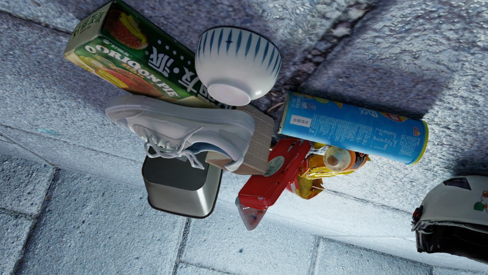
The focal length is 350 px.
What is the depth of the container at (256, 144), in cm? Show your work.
Edges: (256, 107), (232, 172)
Real span across the view: about 12.9 cm
Span in pixels = sqrt((256 - 232)^2 + (172 - 107)^2) = 69 px
Distance from the camera = focal length * real span / span in pixels = 350 * 12.9 / 69 = 65.4 cm
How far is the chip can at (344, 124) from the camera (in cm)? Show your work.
Edges: (283, 110), (426, 145)
Real span across the view: about 22.6 cm
Span in pixels = sqrt((426 - 283)^2 + (145 - 110)^2) = 147 px
Distance from the camera = focal length * real span / span in pixels = 350 * 22.6 / 147 = 53.8 cm
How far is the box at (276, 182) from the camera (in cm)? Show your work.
Edges: (307, 140), (242, 221)
Real span across the view: about 20.7 cm
Span in pixels = sqrt((307 - 242)^2 + (221 - 140)^2) = 104 px
Distance from the camera = focal length * real span / span in pixels = 350 * 20.7 / 104 = 69.7 cm
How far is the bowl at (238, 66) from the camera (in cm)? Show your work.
Edges: (195, 65), (281, 65)
Real span across the view: about 11.5 cm
Span in pixels = 281 - 195 = 86 px
Distance from the camera = focal length * real span / span in pixels = 350 * 11.5 / 86 = 46.8 cm
